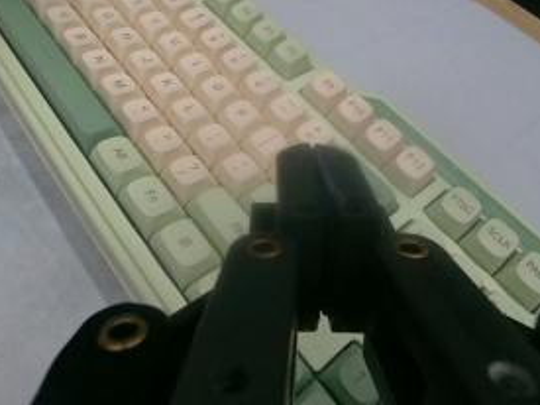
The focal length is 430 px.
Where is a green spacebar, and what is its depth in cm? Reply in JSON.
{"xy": [87, 118], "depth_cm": 17.8}
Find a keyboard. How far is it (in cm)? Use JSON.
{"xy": [162, 85], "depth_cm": 19.6}
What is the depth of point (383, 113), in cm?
21.7
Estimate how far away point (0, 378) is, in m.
0.14
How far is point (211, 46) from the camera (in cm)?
21.6
